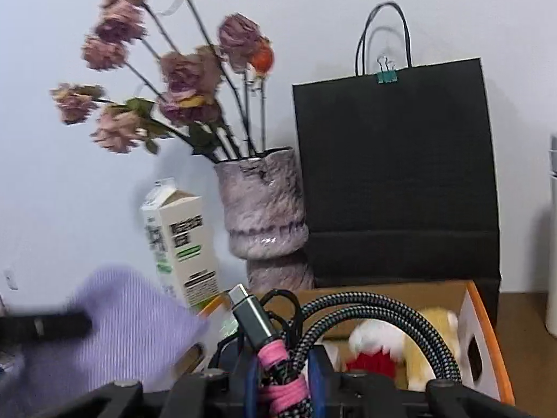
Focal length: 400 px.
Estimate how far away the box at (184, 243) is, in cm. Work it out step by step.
True span ≈ 9.3 cm
Endpoints: (151, 252), (212, 236)
Span in the image = √((212 - 151)² + (252 - 236)²) = 63 px
Distance from the camera = focal length · true span / span in the image = 400 · 9.3 / 63 = 59.0 cm
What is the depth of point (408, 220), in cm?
46.6
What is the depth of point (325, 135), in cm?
48.5
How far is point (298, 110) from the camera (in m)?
0.49
